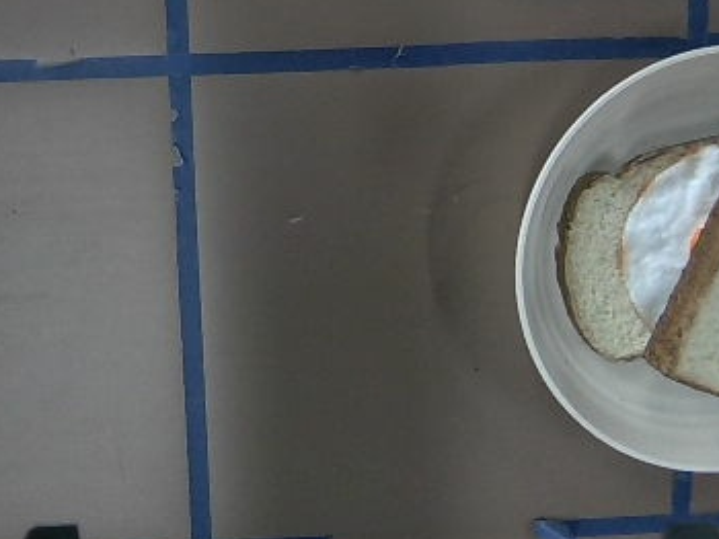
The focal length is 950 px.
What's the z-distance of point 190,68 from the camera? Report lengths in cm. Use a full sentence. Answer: Point 190,68 lies at roughly 42.5 centimetres from the camera.
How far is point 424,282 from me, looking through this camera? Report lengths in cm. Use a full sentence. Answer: Point 424,282 sits 46.1 centimetres from the camera.
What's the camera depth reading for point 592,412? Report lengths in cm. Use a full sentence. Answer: The z-distance from the camera to point 592,412 is 46.3 centimetres.
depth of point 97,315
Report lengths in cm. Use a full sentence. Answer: Point 97,315 sits 44.5 centimetres from the camera.
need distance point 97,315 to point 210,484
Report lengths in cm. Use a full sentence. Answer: The real-world distance between point 97,315 and point 210,484 is approximately 10.1 centimetres.
